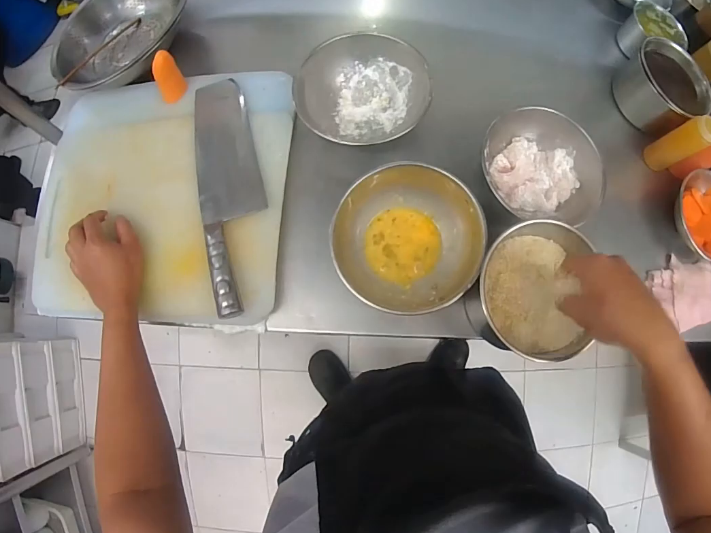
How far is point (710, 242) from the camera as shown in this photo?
1.625 ft

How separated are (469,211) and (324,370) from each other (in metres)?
0.975

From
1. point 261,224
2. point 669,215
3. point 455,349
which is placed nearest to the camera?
point 261,224

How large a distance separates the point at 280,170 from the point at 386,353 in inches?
37.97

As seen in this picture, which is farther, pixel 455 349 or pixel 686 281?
pixel 455 349

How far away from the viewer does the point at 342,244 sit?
479mm

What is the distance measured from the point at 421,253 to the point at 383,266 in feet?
0.165

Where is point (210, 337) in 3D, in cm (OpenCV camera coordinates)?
(-50.8, 23.1, 136.9)

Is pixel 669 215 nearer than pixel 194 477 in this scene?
Yes

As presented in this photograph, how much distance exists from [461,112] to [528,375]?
1.039m

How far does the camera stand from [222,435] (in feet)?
4.295

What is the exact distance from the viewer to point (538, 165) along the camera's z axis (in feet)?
1.706

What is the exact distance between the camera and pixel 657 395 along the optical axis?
0.284m

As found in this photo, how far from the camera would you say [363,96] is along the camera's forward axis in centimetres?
55.9

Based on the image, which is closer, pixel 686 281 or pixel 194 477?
pixel 686 281

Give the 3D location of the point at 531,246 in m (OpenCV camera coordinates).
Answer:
(0.206, -0.026, 0.464)

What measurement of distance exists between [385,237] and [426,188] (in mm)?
78

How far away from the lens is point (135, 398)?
372 millimetres

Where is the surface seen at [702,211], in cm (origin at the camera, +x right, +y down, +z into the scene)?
(54.7, -10.7, 50.0)

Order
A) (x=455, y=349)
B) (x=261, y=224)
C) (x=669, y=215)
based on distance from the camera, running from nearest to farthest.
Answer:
(x=261, y=224)
(x=669, y=215)
(x=455, y=349)

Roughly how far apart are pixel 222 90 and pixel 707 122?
68.7 cm

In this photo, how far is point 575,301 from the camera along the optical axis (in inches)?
13.62

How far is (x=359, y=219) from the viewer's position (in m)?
0.492
